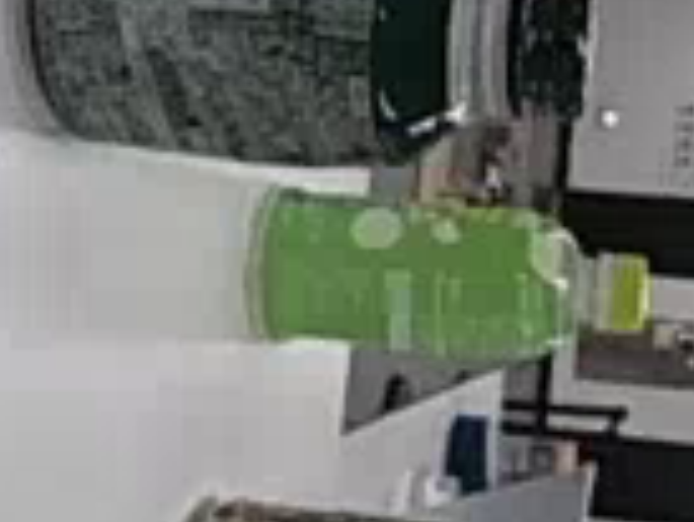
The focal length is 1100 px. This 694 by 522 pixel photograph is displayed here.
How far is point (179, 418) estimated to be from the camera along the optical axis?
1.266 feet

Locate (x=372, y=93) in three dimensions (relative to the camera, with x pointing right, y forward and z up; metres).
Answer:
(0.006, 0.253, 0.039)

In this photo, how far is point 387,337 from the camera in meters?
0.429

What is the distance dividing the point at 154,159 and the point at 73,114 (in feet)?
0.227

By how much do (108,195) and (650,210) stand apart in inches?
312.65

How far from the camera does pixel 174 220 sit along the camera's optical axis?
0.365 m

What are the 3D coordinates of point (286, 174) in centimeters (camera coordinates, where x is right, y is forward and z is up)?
(-2.3, 46.2, 3.6)

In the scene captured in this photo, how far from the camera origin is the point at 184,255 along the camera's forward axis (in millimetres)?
377

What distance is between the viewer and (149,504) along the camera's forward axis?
371mm

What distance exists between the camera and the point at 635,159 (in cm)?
785.7

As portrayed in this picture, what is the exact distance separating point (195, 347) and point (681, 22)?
26.021 ft

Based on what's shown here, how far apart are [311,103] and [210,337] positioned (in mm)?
163

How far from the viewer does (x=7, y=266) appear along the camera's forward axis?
0.906ft

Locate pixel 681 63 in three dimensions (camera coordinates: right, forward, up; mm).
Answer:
(2447, 7713, 1448)

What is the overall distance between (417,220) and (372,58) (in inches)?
6.90

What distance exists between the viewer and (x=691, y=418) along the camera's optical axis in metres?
8.063

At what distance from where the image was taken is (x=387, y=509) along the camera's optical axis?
4.076ft

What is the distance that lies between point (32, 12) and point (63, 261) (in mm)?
68
